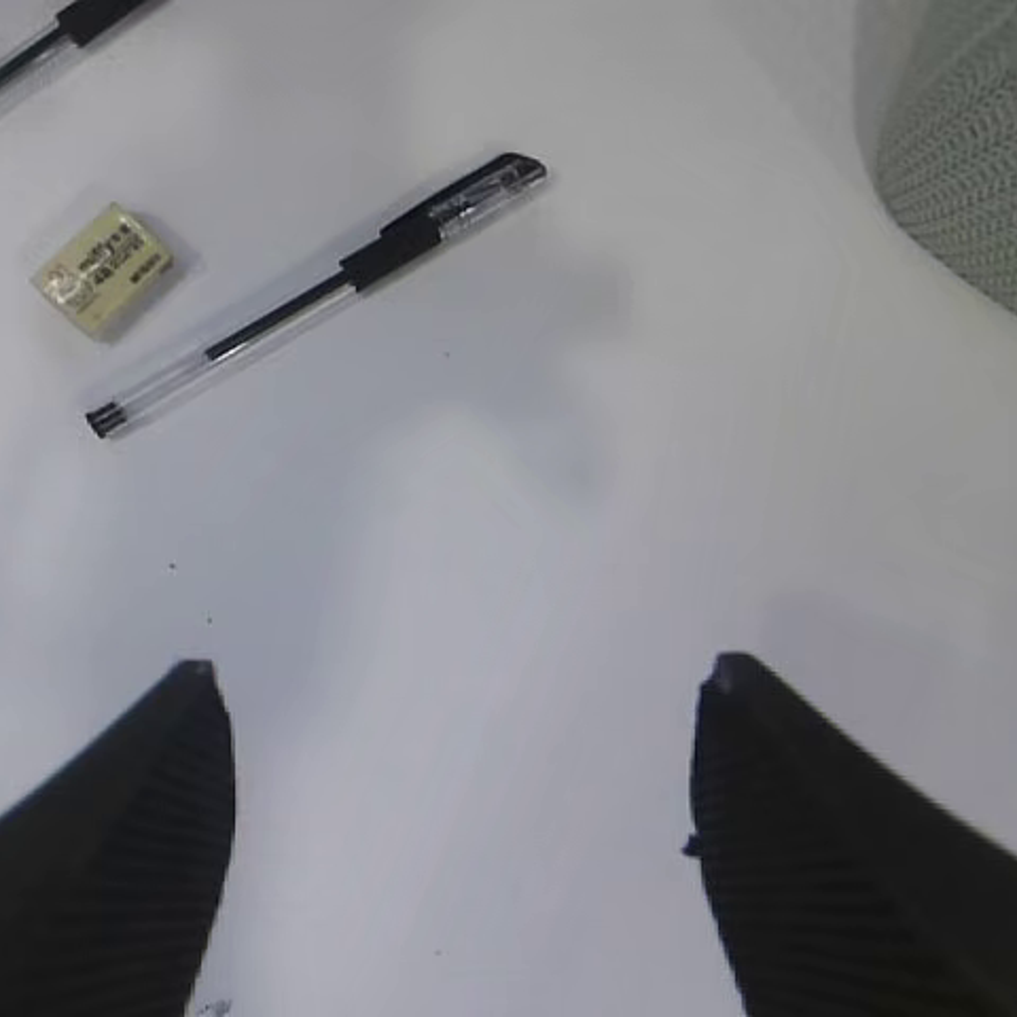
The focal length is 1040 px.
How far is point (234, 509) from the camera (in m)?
0.297
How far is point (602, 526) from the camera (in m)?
0.314
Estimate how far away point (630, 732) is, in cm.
31.1
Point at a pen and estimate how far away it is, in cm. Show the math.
Pixel: (458, 210)
Edges: (92, 424), (538, 163)
Span in the image = √((538 - 92)² + (424 - 163)²) = 517 px
Physical span ≈ 15.0 cm
Depth = focal length × physical span / span in the image = 1040 × 15.0 / 517 = 30.2 cm
